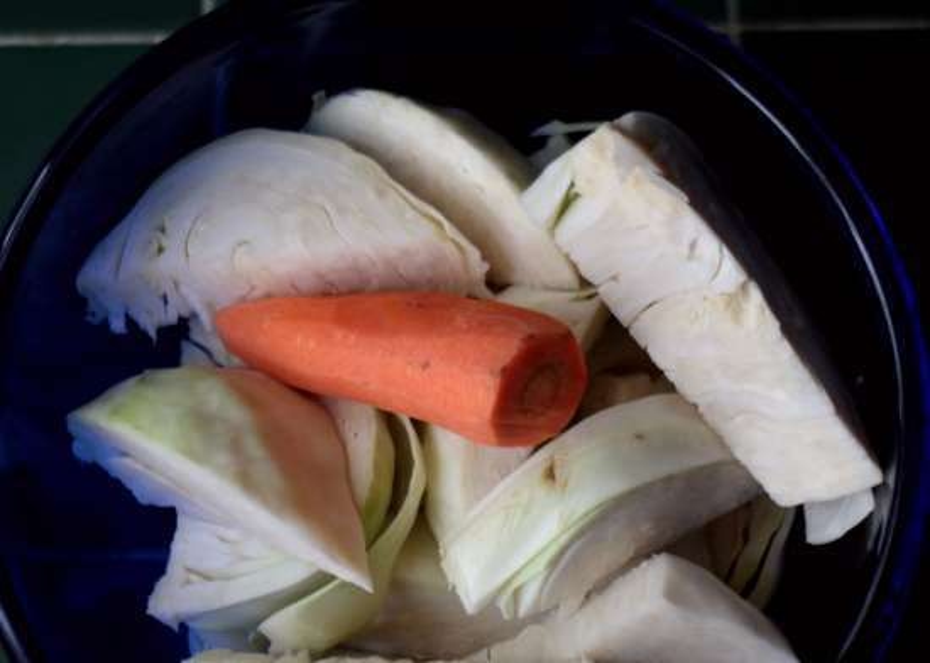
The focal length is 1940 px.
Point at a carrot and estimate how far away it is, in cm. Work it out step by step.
Location: (420, 357)
Endpoints: (217, 323), (582, 388)
Size in the image = sqrt((582 - 217)^2 + (388 - 323)^2) = 371 px
True size ≈ 8.9 cm
Distance from the camera = focal length * true size / size in the image = 1940 * 8.9 / 371 = 46.5 cm
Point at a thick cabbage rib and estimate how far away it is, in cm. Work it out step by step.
Location: (697, 313)
Endpoints: (568, 151), (839, 496)
Size in the image = sqrt((839 - 568)^2 + (496 - 151)^2) = 439 px
True size ≈ 10.4 cm
Distance from the camera = focal length * true size / size in the image = 1940 * 10.4 / 439 = 46.0 cm
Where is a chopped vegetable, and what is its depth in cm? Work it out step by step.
Location: (271, 234)
Endpoints: (92, 254), (443, 217)
Size in the image = sqrt((443 - 92)^2 + (254 - 217)^2) = 353 px
True size ≈ 8.8 cm
Distance from the camera = focal length * true size / size in the image = 1940 * 8.8 / 353 = 48.4 cm
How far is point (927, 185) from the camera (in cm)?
54.5
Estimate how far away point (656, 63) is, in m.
0.501
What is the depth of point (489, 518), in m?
0.459
